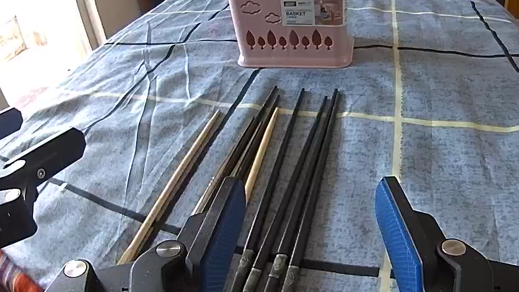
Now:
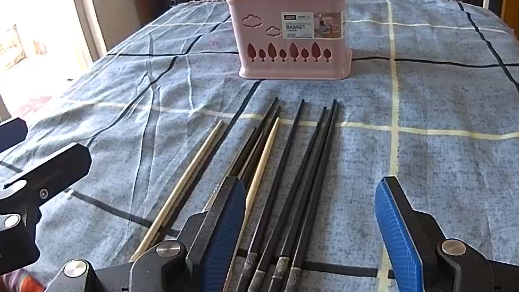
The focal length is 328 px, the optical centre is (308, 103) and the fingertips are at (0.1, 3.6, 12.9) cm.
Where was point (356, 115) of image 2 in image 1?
[358, 105]
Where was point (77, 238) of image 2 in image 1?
[69, 232]
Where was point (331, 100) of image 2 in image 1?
[332, 89]
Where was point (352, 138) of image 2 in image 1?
[354, 129]
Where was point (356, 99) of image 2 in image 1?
[358, 87]
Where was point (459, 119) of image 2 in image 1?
[464, 110]
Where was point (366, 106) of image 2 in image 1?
[368, 95]
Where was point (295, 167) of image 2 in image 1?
[295, 159]
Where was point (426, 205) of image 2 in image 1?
[431, 200]
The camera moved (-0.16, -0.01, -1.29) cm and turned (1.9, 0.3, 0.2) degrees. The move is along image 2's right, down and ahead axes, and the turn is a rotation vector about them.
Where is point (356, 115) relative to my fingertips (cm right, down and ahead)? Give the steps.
Same point in image 1: (358, 105)
Lens distortion: small
Corrected for the turn = (358, 105) rotated by (-1.9, -0.3, -0.2) degrees = (356, 116)
Parallax in y = 116 - 115 = 1 px, too small to triangulate
Depth ≈ 33.9 cm
Right of the camera = (x - centre x) · depth / focal length = (356 - 308) · 33.9 / 328 = 5.0 cm
Down from the camera = (y - centre y) · depth / focal length = (115 - 103) · 33.9 / 328 = 1.2 cm
Offset = (right, down, depth) - fingertips = (5.0, 1.2, 33.9) - (0.1, 3.6, 12.9) = (4.9, -2.4, 21.0) cm
Is that point where the fingertips would close? no
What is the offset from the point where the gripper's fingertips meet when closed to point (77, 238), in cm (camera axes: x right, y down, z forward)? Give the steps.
Same point in image 1: (69, 232)
Lens distortion: too large to triangulate
Depth ≈ 21.6 cm
Right of the camera ≈ -20.2 cm
Down from the camera ≈ 11.8 cm
Offset = (right, down, depth) - fingertips = (-20.2, 11.8, 21.6) - (0.1, 3.6, 12.9) = (-20.3, 8.2, 8.7) cm
Is that point where the fingertips would close? no
